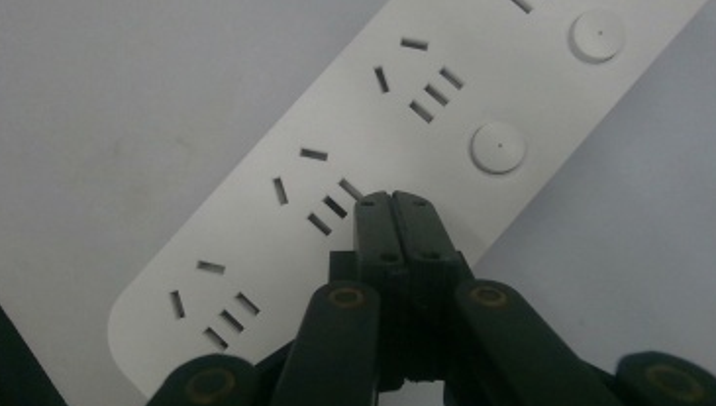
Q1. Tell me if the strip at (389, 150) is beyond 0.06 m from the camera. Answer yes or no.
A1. yes

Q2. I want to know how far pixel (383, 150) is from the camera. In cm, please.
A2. Looks like 11.8 cm.

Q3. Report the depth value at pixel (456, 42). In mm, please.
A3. Looks like 120 mm.

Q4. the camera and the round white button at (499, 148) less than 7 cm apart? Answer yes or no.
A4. no

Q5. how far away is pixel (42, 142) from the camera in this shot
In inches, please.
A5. Close to 5.9 in.

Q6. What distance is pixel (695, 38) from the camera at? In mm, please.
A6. 155 mm.

